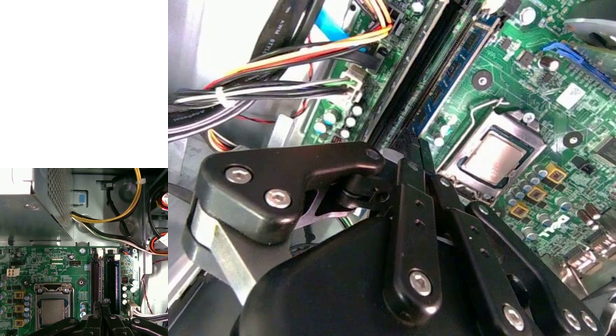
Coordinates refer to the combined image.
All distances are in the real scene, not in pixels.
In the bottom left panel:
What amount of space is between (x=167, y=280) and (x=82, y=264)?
0.440ft

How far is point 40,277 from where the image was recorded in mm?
192

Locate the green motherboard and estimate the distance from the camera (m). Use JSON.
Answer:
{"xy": [33, 262], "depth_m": 0.193}

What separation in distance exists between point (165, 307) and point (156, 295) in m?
0.024

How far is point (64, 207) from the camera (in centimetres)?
12.3

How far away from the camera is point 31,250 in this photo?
0.194 m

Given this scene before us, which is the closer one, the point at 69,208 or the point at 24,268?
the point at 69,208

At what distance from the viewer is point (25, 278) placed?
0.192 meters

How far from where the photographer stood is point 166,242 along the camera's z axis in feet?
0.418

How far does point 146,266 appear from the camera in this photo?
0.195 metres

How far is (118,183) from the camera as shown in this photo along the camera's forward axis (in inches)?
8.07

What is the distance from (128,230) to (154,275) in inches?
3.13

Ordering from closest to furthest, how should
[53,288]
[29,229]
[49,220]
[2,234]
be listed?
[49,220]
[29,229]
[2,234]
[53,288]

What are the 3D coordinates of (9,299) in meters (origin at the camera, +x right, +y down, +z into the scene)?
(-0.100, 0.065, 0.191)

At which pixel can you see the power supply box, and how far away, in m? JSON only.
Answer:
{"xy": [22, 202], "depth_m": 0.060}

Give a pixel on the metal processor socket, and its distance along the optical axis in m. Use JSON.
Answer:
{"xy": [52, 308], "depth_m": 0.185}

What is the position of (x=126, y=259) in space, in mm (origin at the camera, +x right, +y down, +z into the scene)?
(60, 10, 191)

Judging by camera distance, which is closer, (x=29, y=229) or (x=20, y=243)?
(x=29, y=229)

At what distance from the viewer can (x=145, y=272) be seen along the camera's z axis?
19.5 cm

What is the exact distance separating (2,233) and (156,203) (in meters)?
0.177
